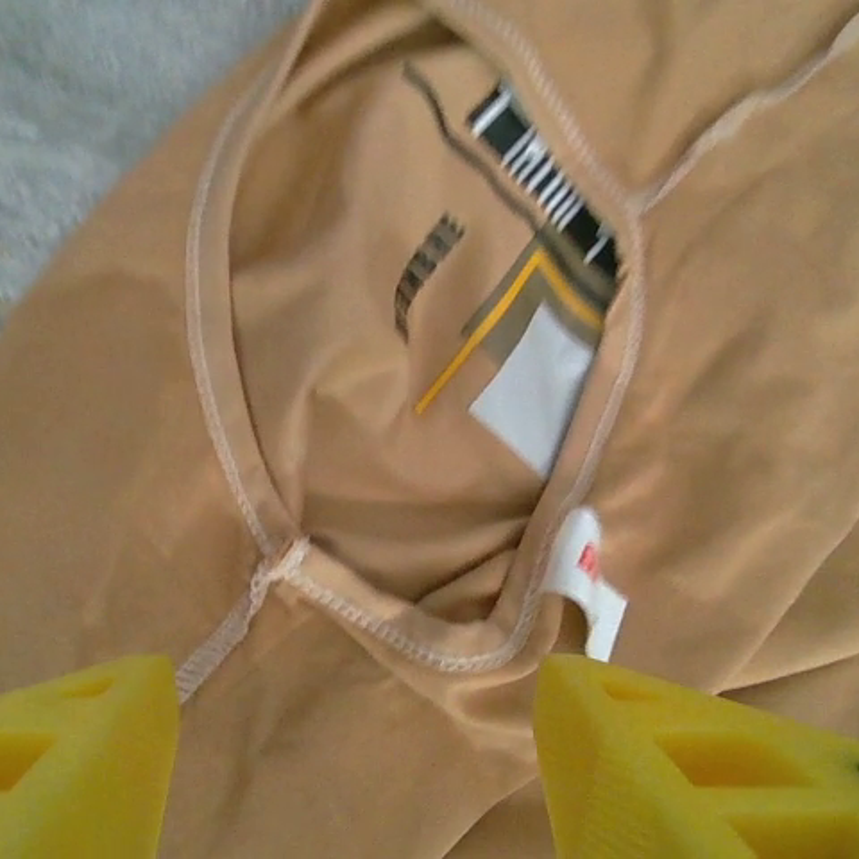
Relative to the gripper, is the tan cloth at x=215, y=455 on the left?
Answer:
yes
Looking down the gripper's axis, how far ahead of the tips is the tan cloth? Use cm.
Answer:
10.0 cm
